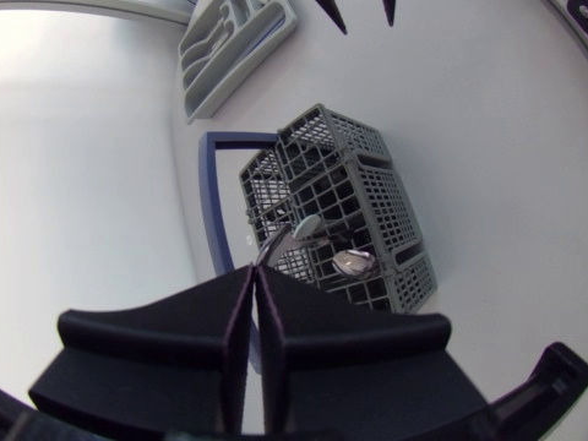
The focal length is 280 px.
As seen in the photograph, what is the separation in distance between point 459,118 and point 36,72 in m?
1.100

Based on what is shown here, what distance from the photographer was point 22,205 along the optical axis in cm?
43.4

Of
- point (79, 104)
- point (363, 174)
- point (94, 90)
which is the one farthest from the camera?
point (94, 90)

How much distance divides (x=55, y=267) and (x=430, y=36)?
0.825 metres

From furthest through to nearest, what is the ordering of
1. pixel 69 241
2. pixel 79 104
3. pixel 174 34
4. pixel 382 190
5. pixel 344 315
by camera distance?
pixel 174 34, pixel 79 104, pixel 69 241, pixel 382 190, pixel 344 315

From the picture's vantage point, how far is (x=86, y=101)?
627 mm

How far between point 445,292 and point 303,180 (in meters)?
0.208

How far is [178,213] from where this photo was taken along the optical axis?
2.446 feet

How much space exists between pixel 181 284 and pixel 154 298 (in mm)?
85

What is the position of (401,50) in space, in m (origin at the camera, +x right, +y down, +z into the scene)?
(0.145, -0.209, 0.287)

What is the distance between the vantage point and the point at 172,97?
0.865m

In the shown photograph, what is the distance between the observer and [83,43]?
0.653 m

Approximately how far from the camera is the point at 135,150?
2.329ft

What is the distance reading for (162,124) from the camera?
0.806 meters

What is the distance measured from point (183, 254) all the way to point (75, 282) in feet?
1.007

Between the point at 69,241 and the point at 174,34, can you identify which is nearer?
the point at 69,241

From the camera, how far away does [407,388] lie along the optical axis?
0.120 feet

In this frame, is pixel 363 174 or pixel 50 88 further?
pixel 50 88

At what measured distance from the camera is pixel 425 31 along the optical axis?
25.8 cm

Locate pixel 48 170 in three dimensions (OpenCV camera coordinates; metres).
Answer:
(-0.631, -0.119, 0.504)

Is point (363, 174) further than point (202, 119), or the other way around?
point (202, 119)

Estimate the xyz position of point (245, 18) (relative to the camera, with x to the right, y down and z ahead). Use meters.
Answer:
(-0.088, -0.421, 0.465)

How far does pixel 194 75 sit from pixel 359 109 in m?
0.473
